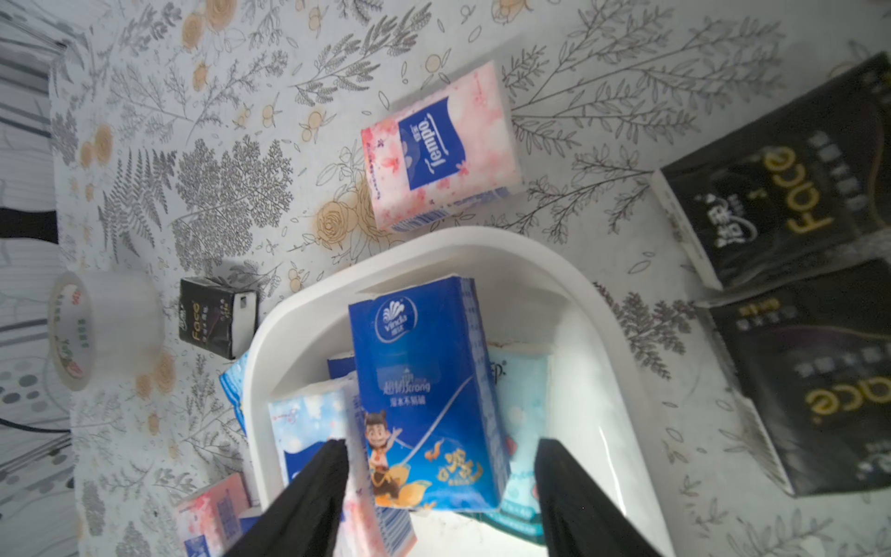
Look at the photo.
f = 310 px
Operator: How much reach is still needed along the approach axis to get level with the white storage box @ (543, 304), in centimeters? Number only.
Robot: 7.0
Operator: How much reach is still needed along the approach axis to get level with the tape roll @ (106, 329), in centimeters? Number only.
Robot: 14.8
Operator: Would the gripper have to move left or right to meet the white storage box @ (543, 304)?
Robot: right
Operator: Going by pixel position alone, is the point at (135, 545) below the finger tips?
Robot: yes
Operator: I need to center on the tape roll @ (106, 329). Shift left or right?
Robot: left
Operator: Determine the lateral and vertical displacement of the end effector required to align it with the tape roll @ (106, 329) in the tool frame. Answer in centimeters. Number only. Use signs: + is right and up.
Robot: [-27.9, -6.3]
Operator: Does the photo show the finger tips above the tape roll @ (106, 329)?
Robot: no
